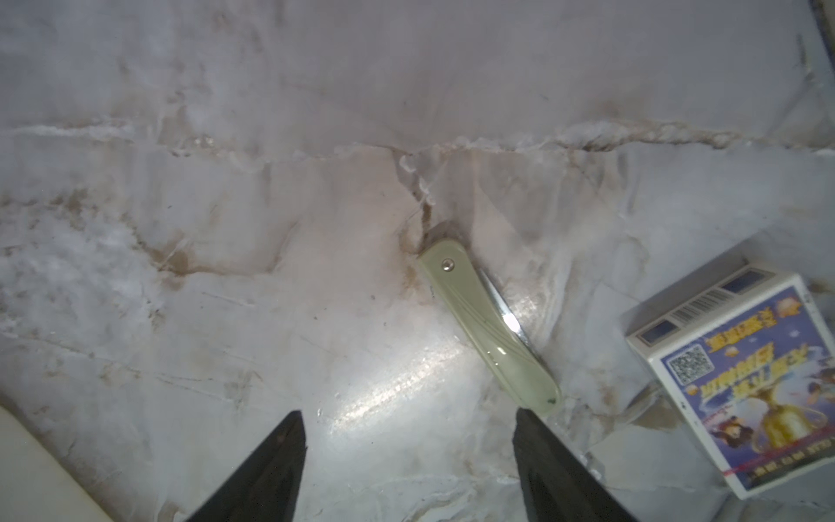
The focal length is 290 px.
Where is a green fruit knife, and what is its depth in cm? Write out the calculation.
Location: (465, 289)
Opposite edges: (433, 244), (550, 411)
Apparent size = sqrt((550 - 433)^2 + (411 - 244)^2) = 204 px
True size: about 9.7 cm
Depth = focal length * true size / apparent size = 290 * 9.7 / 204 = 13.8 cm
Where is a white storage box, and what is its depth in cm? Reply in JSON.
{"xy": [737, 352], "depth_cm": 12.1}
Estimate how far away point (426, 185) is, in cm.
13.5
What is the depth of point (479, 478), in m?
0.175
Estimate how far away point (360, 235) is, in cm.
14.4
